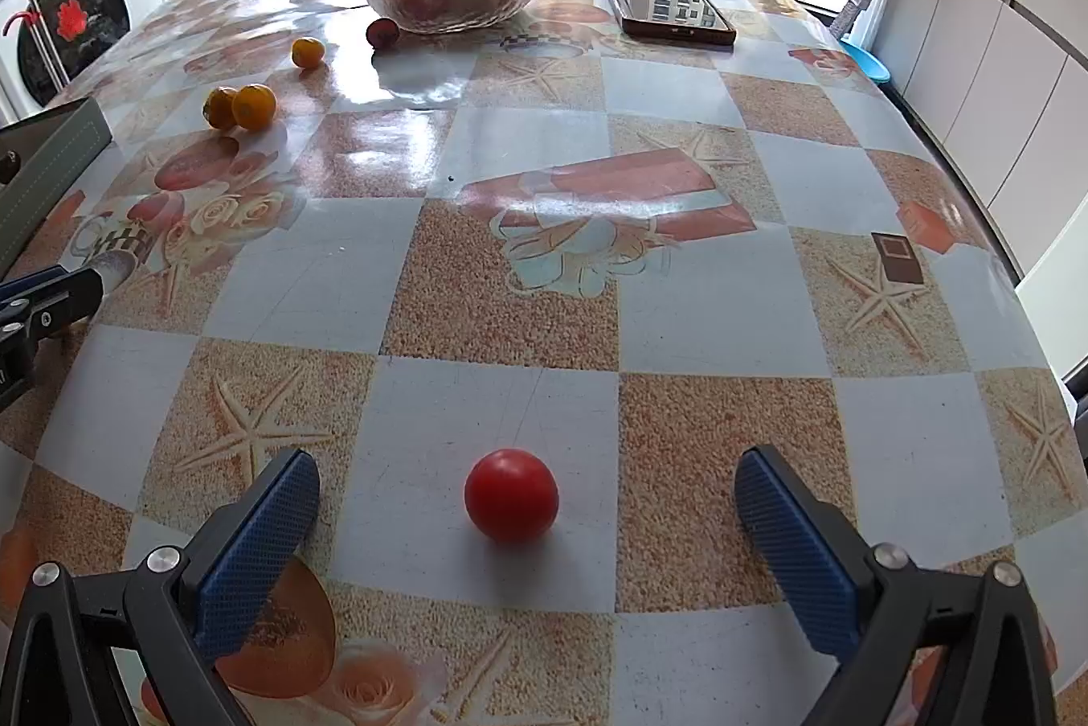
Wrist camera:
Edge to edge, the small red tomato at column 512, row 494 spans 19 mm.
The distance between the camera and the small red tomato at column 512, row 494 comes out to 95 mm.
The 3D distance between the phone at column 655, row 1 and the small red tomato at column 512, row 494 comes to 324 mm.
